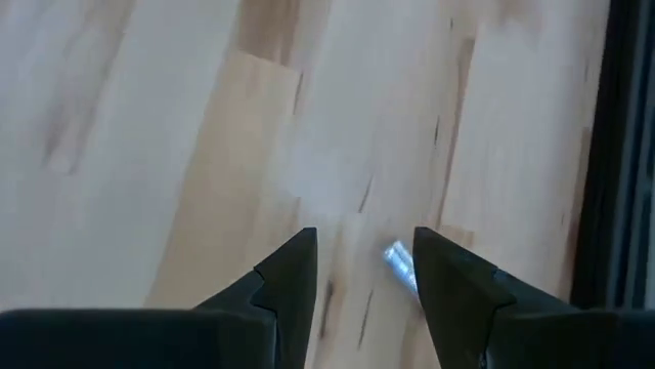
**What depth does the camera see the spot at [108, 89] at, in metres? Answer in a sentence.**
In camera coordinates, the spot at [108, 89] has a depth of 0.145 metres.

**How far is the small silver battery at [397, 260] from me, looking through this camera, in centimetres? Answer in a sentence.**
The depth of the small silver battery at [397, 260] is 16.5 centimetres.

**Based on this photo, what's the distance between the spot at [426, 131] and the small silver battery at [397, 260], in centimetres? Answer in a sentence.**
Taking depth into account, the spot at [426, 131] and the small silver battery at [397, 260] are 7.2 centimetres apart.

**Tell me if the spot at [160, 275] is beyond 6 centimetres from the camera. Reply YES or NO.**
YES

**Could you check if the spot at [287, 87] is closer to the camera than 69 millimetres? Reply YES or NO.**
NO

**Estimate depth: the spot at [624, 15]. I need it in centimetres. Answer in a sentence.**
The spot at [624, 15] is at a depth of 21.8 centimetres.

